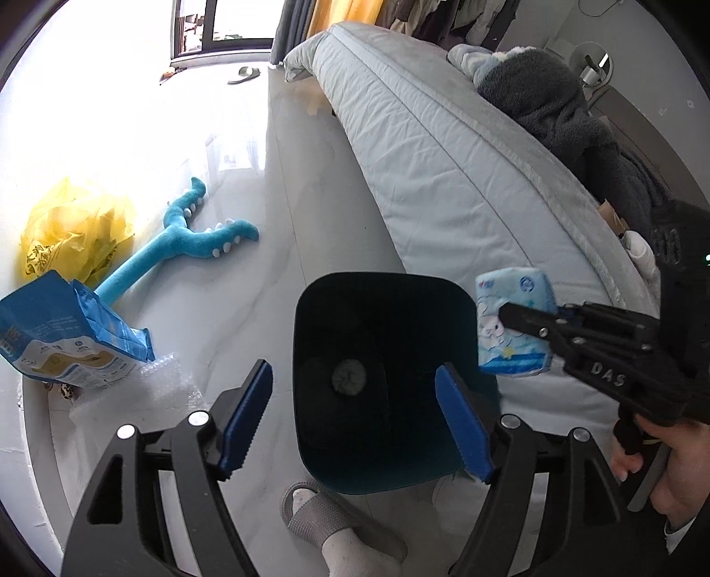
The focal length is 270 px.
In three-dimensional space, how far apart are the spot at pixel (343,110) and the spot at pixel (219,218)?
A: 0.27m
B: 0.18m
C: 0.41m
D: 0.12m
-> C: 0.41m
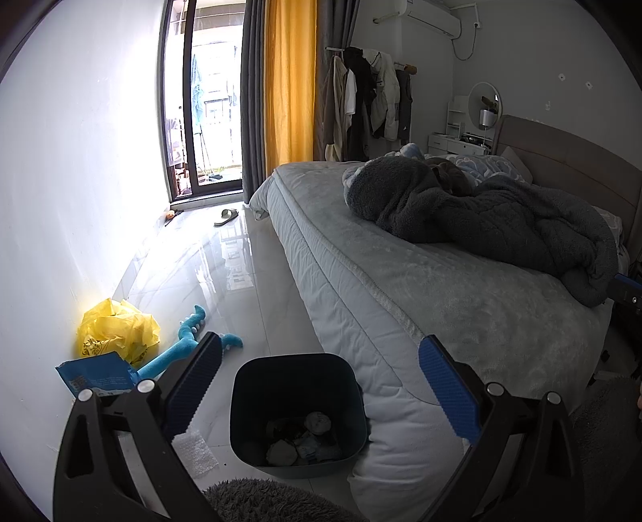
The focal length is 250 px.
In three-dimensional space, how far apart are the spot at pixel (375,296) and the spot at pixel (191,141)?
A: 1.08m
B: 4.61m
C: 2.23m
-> C: 2.23m
